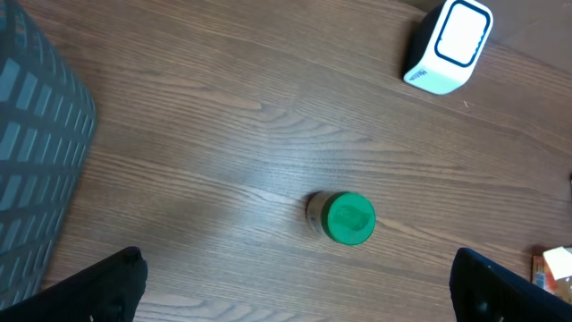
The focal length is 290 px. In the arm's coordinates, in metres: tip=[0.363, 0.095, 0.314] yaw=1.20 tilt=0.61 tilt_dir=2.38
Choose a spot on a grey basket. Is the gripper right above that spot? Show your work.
Grey basket: at (48, 121)
Spot straight below the gripper: (227, 208)
Gap right in the picture ≈ -0.156 m
Gap up in the picture ≈ 0.080 m
Picture right, in the arm's axes = (cos(yaw), sin(yaw)) = (cos(1.20), sin(1.20)) = (0.362, 0.932)
Picture up, in the arm's axes = (-sin(yaw), cos(yaw)) = (-0.932, 0.362)
Move = gap right × picture right + gap up × picture up = -0.156 × (0.362, 0.932) + 0.080 × (-0.932, 0.362) = (-0.131, -0.116) m
Target = tip + move = (0.363, 0.095) + (-0.131, -0.116) = (0.232, -0.021) m
Length of the move = √((-0.131)² + (-0.116)²) = 0.175 m
Lined up (within 0.02 m)? 0.175 ≥ 0.02, so no
